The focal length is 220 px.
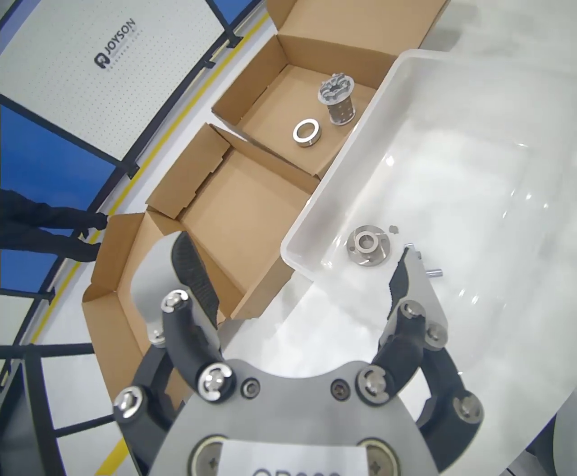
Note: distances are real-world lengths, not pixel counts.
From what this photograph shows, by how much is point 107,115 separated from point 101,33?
0.491 metres

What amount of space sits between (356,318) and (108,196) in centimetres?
218.5

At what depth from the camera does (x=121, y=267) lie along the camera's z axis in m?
0.443

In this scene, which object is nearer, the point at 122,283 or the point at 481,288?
the point at 481,288

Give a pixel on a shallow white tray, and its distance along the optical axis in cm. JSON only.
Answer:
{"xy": [345, 153], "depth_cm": 25.0}

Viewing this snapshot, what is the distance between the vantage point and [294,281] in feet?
1.047

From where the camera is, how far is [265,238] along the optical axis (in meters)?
0.358

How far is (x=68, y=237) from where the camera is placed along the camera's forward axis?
47.02 inches

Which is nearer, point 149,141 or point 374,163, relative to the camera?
point 374,163

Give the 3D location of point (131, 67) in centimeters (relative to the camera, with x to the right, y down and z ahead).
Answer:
(-105.9, -118.4, 138.0)

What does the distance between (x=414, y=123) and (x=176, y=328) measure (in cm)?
39.5

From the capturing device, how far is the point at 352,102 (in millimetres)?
372

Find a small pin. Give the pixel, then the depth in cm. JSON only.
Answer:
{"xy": [435, 272], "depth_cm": 25.1}

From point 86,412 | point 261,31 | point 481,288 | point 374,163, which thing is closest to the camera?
point 481,288

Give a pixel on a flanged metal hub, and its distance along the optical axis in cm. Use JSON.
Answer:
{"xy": [366, 243], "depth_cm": 28.8}

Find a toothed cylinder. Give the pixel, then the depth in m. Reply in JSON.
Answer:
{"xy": [339, 104], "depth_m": 0.335}

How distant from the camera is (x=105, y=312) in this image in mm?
411

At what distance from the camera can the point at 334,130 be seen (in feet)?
1.206

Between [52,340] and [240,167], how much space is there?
98.06 inches

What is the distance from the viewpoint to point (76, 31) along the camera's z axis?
3.607ft

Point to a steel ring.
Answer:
(296, 135)

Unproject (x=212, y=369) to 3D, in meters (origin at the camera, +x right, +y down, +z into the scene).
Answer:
(-0.021, 0.038, 0.062)
